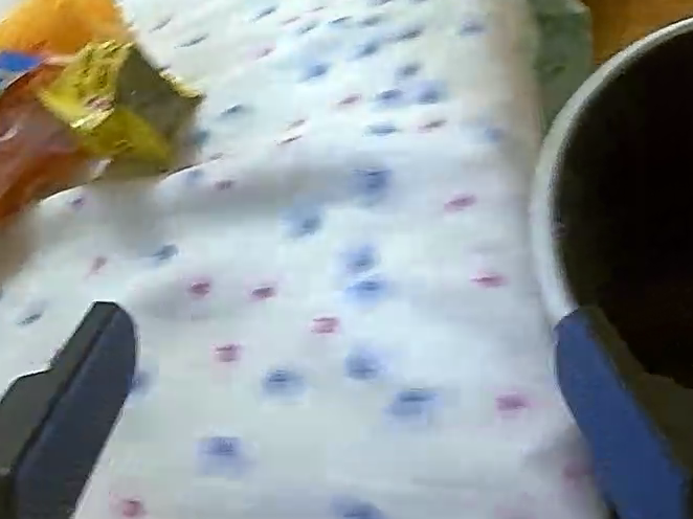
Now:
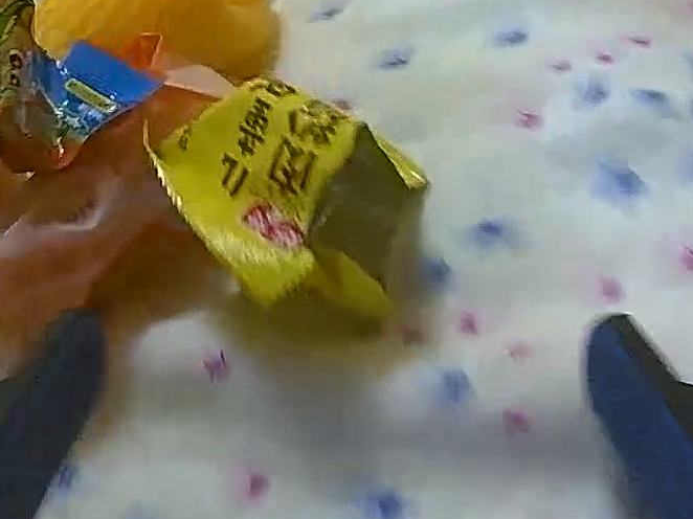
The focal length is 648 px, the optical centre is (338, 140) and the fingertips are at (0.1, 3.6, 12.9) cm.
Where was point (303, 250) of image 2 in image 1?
[106, 110]
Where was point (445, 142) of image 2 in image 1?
[216, 75]
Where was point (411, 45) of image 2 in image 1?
[206, 30]
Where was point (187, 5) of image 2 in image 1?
[64, 24]
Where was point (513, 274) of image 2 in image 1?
[244, 127]
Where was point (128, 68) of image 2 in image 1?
[28, 58]
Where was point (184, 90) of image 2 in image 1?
[60, 63]
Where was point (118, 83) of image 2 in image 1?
[23, 65]
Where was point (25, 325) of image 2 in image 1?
out of view
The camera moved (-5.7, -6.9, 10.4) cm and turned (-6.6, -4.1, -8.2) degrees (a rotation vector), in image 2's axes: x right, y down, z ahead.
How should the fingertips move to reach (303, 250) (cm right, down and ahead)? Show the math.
Match in image 1: (106, 110)
Lens distortion: small
Without the rotation = (106, 110) rotated by (6.6, 4.1, 8.2) degrees = (166, 7)
Shift in y = 7 - 250 = -243 px
Pixels from centre = 7 - 140 = -133 px
Depth = (focal length * move down - pixels from centre * move ahead) / shift = (648 * (-6.9) - (-133) * 10.4) / (-243) = (-4471.2 - (-1383.2)) / (-243) = -3088 / (-243) = 12.7 cm
Right of the camera = (x - centre x) * depth / focal length = (303 - 338) * 12.7 / 648 = -0.7 cm
Down from the camera = (y - centre y) * depth / focal length = (250 - 140) * 12.7 / 648 = 2.2 cm
From the fingertips = (right, down, depth) - fingertips = (-0.7, 2.2, 12.7) - (0.1, 3.6, 12.9) = (-0.8, -1.4, -0.2) cm
Between the fingers? maybe
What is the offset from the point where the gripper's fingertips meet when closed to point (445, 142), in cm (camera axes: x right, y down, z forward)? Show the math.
Match in image 1: (216, 75)
Lens distortion: small
Without the rotation = (216, 75) rotated by (6.6, 4.1, 8.2) degrees = (277, -14)
Shift in x = 277 - 445 = -168 px
Pixels from centre = 277 - 338 = -61 px
Depth = (focal length * move right - pixels from centre * move ahead) / shift = (648 * (-5.7) - (-61) * 10.4) / (-168) = (-3693.6 - (-634.4)) / (-168) = -3059.2 / (-168) = 18.2 cm
Right of the camera = (x - centre x) * depth / focal length = (445 - 338) * 18.2 / 648 = 3.0 cm
Down from the camera = (y - centre y) * depth / focal length = (142 - 140) * 18.2 / 648 = 0.1 cm
From the fingertips = (right, down, depth) - fingertips = (3.0, 0.1, 18.2) - (0.1, 3.6, 12.9) = (2.9, -3.5, 5.3) cm
Between the fingers? no
